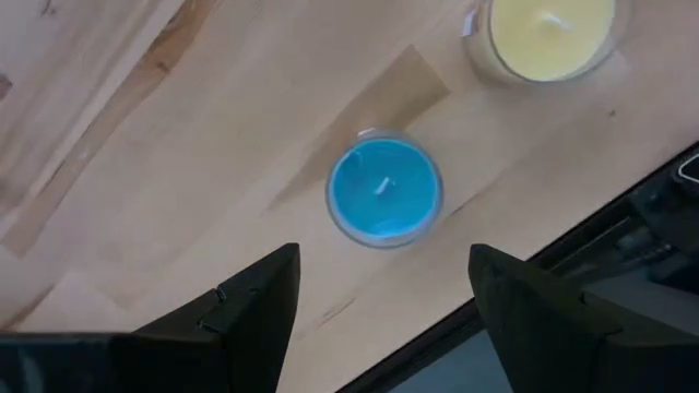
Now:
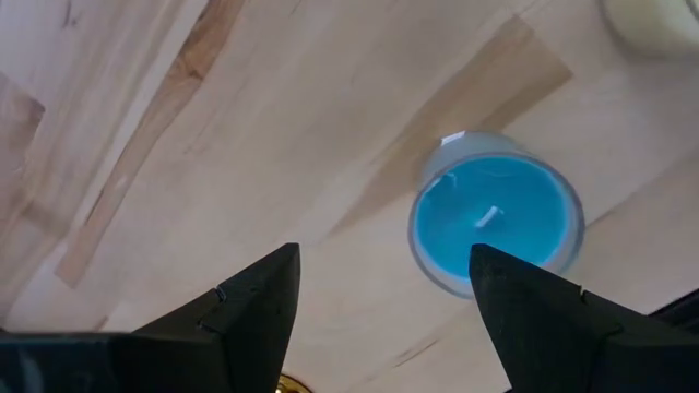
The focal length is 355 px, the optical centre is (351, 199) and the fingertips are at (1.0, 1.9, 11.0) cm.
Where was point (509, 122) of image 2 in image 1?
[410, 123]
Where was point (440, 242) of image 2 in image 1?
[352, 205]
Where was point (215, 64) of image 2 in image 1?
[181, 59]
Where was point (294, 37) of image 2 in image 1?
[248, 44]
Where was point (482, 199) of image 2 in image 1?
[379, 172]
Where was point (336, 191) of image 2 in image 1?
[272, 174]
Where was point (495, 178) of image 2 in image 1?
[387, 157]
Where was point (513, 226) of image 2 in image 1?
[400, 194]
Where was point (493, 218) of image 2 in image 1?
[386, 187]
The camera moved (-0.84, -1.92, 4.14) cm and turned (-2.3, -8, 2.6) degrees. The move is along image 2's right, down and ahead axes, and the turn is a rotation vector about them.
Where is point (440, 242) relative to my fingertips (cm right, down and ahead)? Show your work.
Match in image 1: (352, 205)
Lens distortion: small
Corrected for the turn = (352, 205) rotated by (2.3, 8, -2.6) degrees = (402, 190)
Disparity in y = 190 − 242 = -52 px
Pixels from centre = 190 − 199 = -9 px
Depth = (focal length × move down − pixels from centre × move ahead) / disparity = (355 × (-1.92) − (-9) × 4.14) / (-52) = (-681.6 − (-37.26)) / (-52) = -644.34 / (-52) = 12.4 cm
Right of the camera = (x − centre x) × depth / focal length = (440 − 351) × 12.4 / 355 = 3.1 cm
Down from the camera = (y − centre y) × depth / focal length = (242 − 199) × 12.4 / 355 = 1.5 cm
Offset = (right, down, depth) − fingertips = (3.1, 1.5, 12.4) − (1.0, 1.9, 11.0) = (2.1, -0.4, 1.4) cm
Between the fingers? no
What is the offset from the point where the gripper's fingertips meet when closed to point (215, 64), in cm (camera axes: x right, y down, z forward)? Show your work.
Match in image 1: (181, 59)
Lens distortion: small, but the parallax is too slight for a reliable depth
Estimated depth ≈ 15.3 cm
Right of the camera = (x − centre x) × depth / focal length = (215 − 351) × 15.3 / 355 = -5.9 cm
Down from the camera = (y − centre y) × depth / focal length = (64 − 199) × 15.3 / 355 = -5.8 cm
Offset = (right, down, depth) − fingertips = (-5.9, -5.8, 15.3) − (1.0, 1.9, 11.0) = (-6.9, -7.7, 4.3) cm
Between the fingers? no
